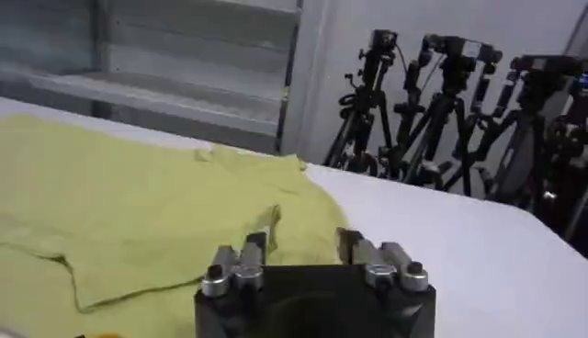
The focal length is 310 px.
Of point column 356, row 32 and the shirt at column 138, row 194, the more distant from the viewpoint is point column 356, row 32.
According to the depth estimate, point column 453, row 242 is 355mm from the camera.
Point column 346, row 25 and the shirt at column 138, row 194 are 1260mm apart.
